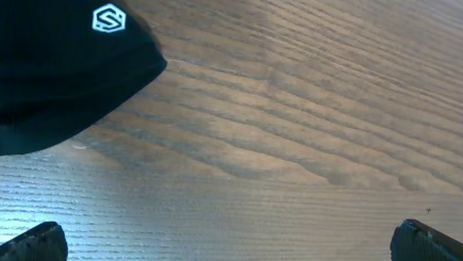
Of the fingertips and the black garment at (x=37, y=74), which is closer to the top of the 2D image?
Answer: The black garment at (x=37, y=74)
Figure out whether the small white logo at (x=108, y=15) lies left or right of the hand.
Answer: Left
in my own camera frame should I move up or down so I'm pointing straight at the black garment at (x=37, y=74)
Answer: Up
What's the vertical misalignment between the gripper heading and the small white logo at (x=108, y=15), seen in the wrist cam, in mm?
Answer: 39 mm up
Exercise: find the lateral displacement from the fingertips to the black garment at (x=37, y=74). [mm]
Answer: 96 mm to the left
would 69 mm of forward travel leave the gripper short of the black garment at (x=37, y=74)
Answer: Yes
